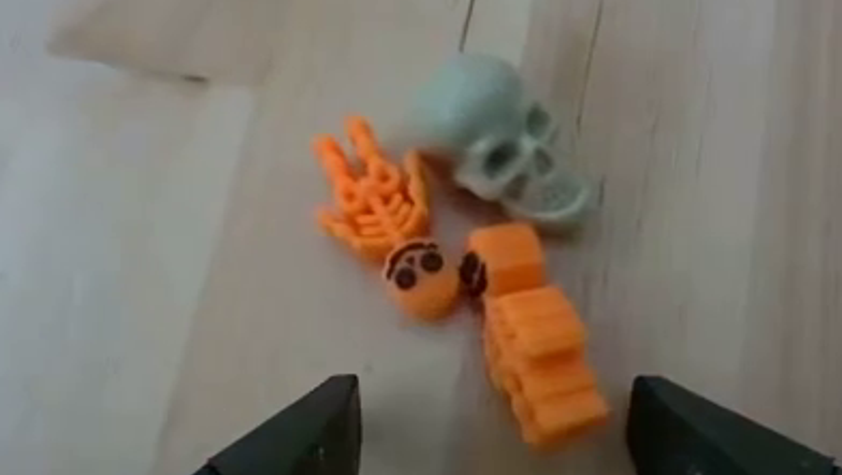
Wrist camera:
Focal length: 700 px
### With scissors working down from the picture's top, which of the orange skeleton-hand trinket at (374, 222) or the pale grey skull do they reach first?
the pale grey skull

### A curtain is lowered over the photo from its top edge. Which of the orange skeleton-hand trinket or the pale grey skull gets covered first?
the pale grey skull

